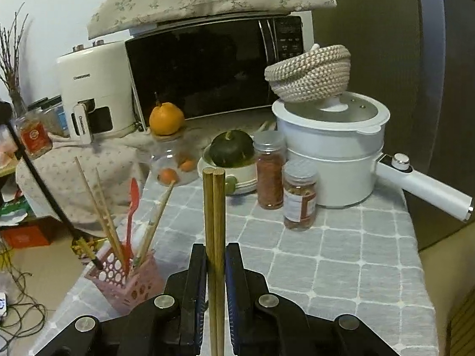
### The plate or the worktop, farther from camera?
The plate

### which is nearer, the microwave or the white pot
The white pot

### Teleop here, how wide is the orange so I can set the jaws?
Around 82 millimeters

